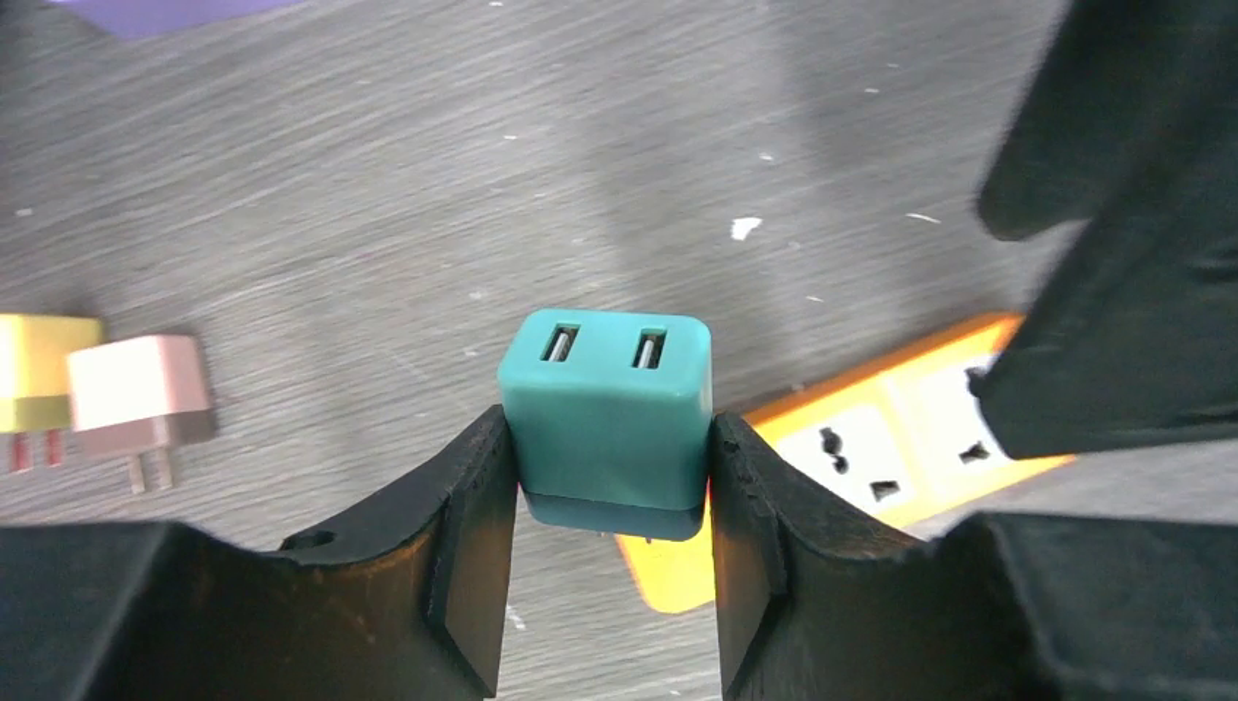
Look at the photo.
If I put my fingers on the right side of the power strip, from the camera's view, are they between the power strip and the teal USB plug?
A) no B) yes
A
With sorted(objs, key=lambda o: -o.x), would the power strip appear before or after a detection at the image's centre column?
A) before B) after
A
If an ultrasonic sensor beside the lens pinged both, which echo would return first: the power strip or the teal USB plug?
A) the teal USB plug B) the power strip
A
